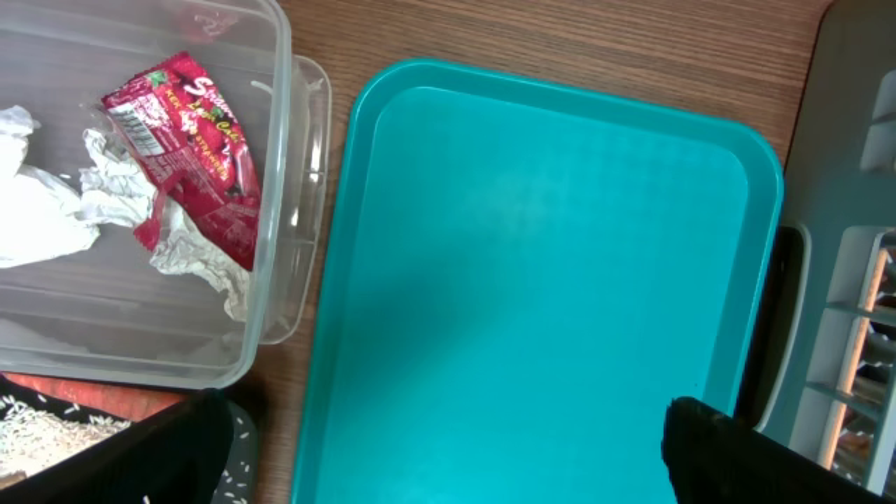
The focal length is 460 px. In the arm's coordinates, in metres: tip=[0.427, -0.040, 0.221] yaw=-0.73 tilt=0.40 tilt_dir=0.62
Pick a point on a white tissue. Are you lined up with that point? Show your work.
White tissue: pixel (45, 233)
Where the gripper would land: (417, 280)
Gap right in the picture ~ -0.231 m
Gap up in the picture ~ 0.031 m
Picture right, in the arm's axes = (cos(yaw), sin(yaw)) = (cos(-0.73), sin(-0.73)) = (0.745, -0.667)
Picture up, in the arm's axes = (-sin(yaw), cos(yaw)) = (0.667, 0.745)
Move = gap right * picture right + gap up * picture up = -0.231 * (0.745, -0.667) + 0.031 * (0.667, 0.745) = (-0.151, 0.177) m
New position = tip + move = (0.427, -0.040) + (-0.151, 0.177) = (0.276, 0.137) m
Distance to move = sqrt((-0.151)**2 + 0.177**2) = 0.233 m
Lined up (within 0.02 m)? 0.233 >= 0.02, so no
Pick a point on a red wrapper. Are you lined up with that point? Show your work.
Red wrapper: pixel (170, 111)
Where the gripper would land: (417, 280)
Gap right in the picture ~ -0.151 m
Gap up in the picture ~ 0.105 m
Picture right, in the arm's axes = (cos(yaw), sin(yaw)) = (cos(-0.73), sin(-0.73)) = (0.745, -0.667)
Picture up, in the arm's axes = (-sin(yaw), cos(yaw)) = (0.667, 0.745)
Move = gap right * picture right + gap up * picture up = -0.151 * (0.745, -0.667) + 0.105 * (0.667, 0.745) = (-0.042, 0.179) m
New position = tip + move = (0.427, -0.040) + (-0.042, 0.179) = (0.385, 0.139) m
Distance to move = sqrt((-0.042)**2 + 0.179**2) = 0.184 m
Lined up (within 0.02 m)? 0.184 >= 0.02, so no
